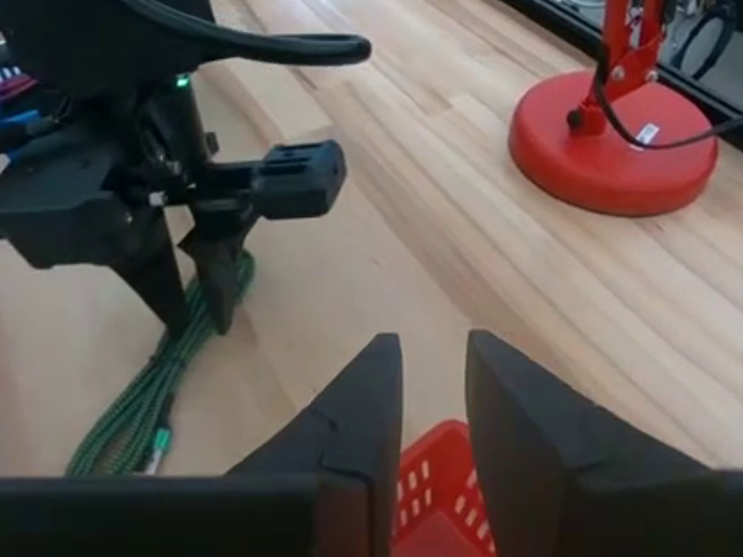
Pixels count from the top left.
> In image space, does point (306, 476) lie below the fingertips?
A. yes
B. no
A
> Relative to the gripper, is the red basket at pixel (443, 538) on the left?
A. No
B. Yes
A
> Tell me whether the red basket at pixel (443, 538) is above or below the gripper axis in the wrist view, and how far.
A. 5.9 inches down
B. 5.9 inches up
A
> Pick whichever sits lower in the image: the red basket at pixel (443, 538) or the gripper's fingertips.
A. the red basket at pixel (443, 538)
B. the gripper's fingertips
A
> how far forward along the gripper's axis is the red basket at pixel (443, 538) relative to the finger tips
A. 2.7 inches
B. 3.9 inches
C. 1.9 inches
B
